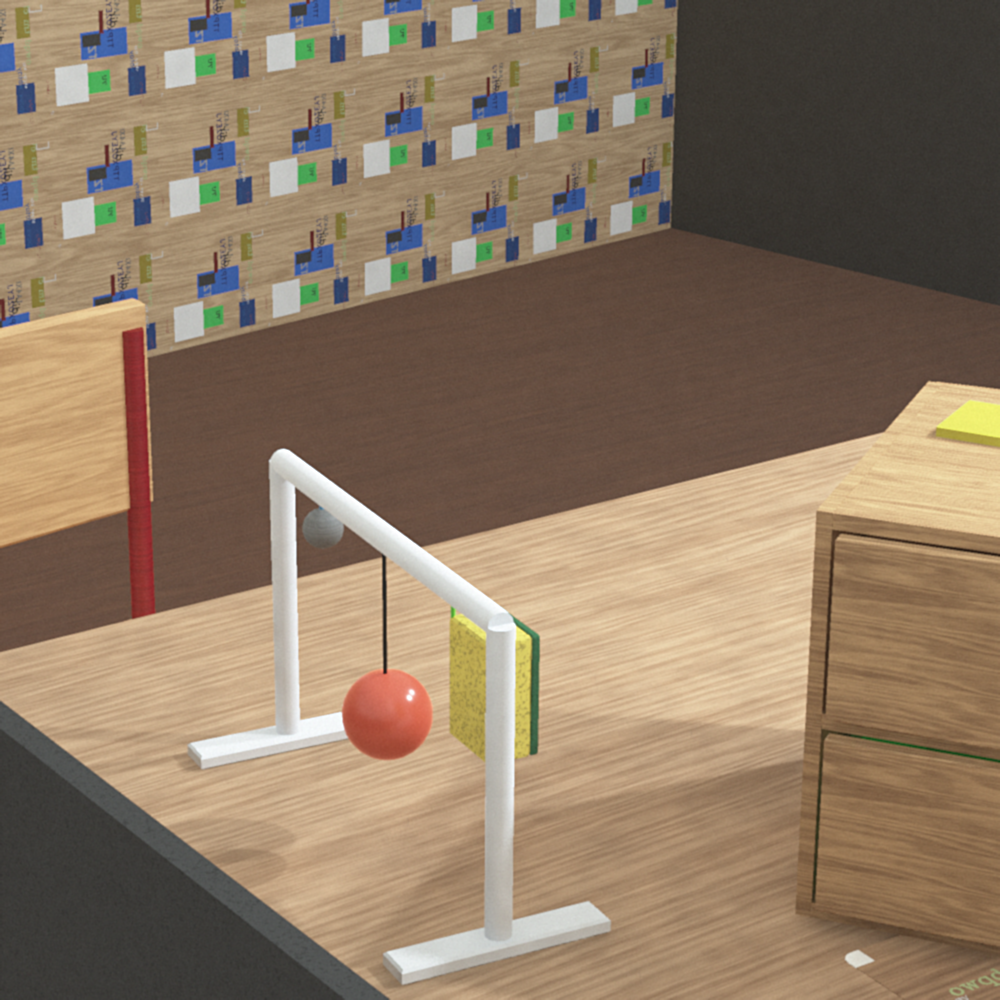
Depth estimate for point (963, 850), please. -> 1.74 m
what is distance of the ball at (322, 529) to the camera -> 1.92 m
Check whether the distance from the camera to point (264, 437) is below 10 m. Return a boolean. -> True
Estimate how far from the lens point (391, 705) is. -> 1.85 m
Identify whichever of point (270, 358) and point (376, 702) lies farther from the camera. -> Point (270, 358)
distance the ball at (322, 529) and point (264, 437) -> 3.25 m
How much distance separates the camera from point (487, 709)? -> 1.70 m
